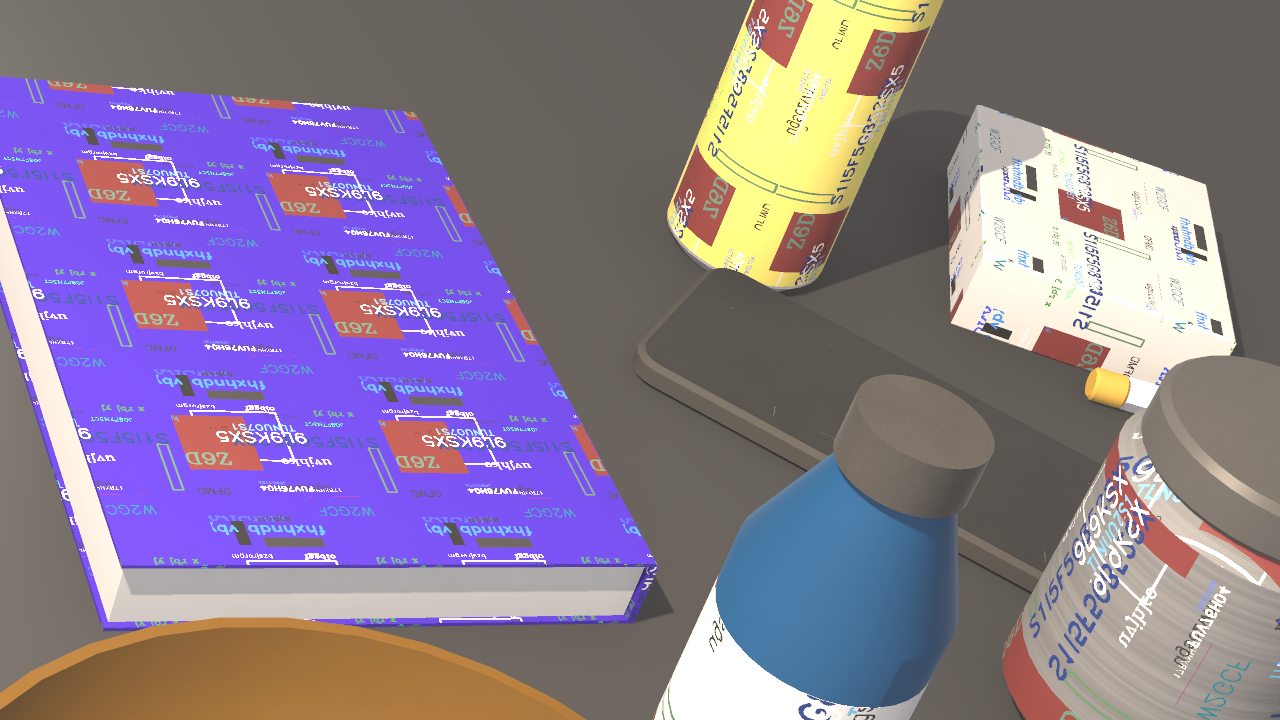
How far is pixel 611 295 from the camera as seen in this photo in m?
0.81

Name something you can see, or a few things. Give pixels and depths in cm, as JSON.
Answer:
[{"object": "book", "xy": [290, 372], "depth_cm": 68.4}, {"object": "box", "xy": [1082, 252], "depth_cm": 86.7}]

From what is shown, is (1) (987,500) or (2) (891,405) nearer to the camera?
(2) (891,405)

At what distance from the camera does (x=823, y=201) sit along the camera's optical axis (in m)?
0.82

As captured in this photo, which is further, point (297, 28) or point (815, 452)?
point (297, 28)

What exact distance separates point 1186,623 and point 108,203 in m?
0.30

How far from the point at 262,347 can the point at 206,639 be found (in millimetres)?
150

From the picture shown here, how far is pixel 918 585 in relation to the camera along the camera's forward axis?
1.771ft

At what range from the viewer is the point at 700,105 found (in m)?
0.92

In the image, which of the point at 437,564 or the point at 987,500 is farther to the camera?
the point at 987,500

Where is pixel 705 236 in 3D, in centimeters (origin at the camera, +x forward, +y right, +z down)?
(82.7, 2.0, -3.8)

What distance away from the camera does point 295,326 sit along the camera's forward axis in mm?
701

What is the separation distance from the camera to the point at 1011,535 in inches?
29.81

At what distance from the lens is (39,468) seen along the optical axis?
653mm

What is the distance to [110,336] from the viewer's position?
26.41 inches

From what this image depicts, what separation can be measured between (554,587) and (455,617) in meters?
0.03

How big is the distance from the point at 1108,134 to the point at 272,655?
543mm

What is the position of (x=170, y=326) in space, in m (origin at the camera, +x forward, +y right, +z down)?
(0.683, -0.121, -0.009)
